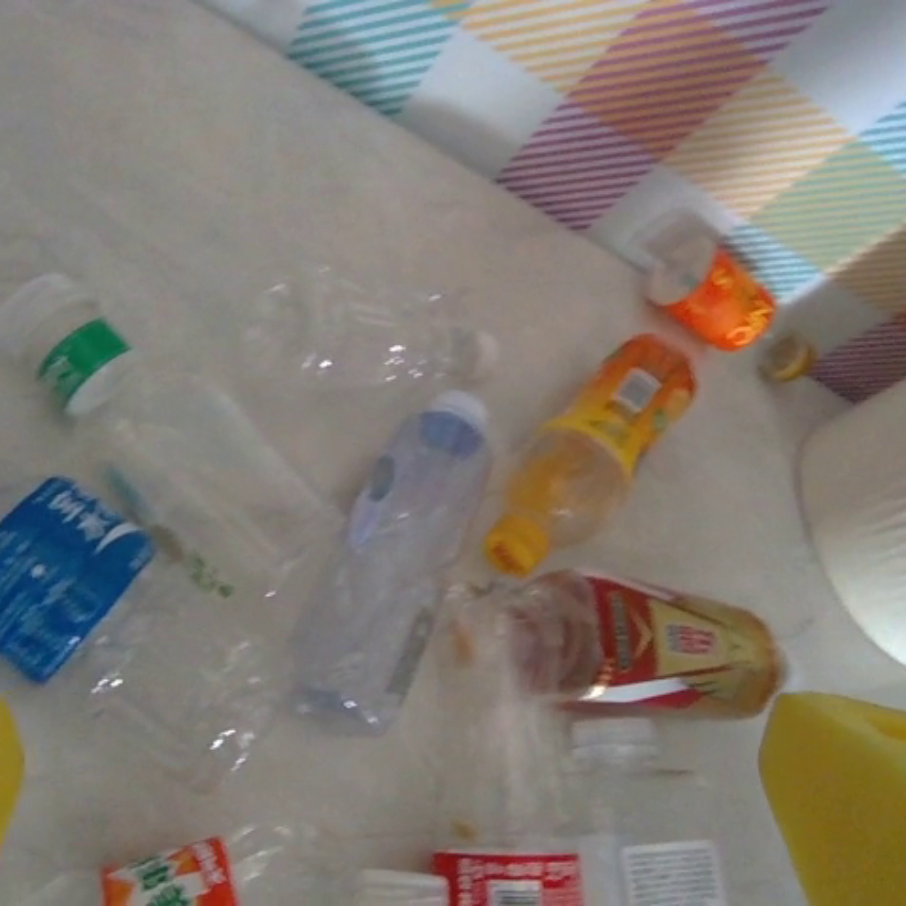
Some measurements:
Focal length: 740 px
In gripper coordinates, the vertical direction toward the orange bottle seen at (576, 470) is down.
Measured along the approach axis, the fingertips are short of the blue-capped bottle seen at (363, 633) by 17.2 centimeters.
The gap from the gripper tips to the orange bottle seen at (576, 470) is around 33.6 centimeters.
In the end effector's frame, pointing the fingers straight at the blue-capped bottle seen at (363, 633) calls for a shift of 0.9 centimeters to the left and 12.5 centimeters down.
